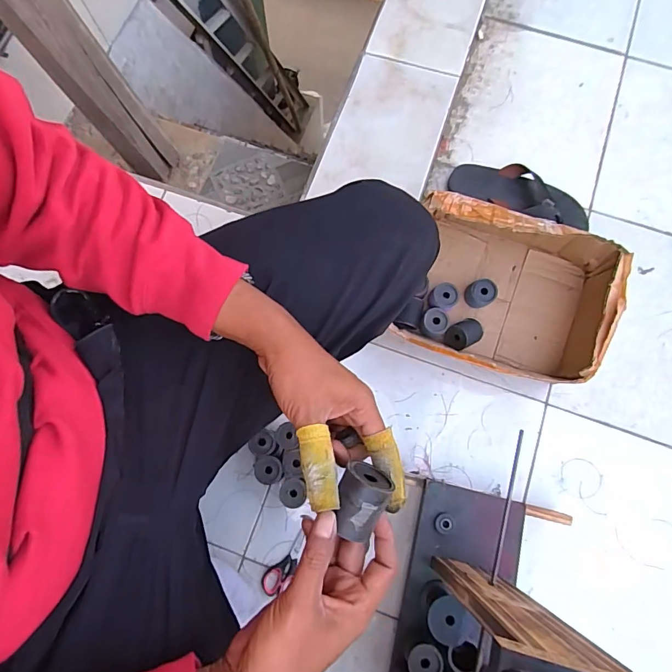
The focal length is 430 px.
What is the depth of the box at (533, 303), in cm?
71.4
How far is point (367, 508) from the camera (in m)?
0.34
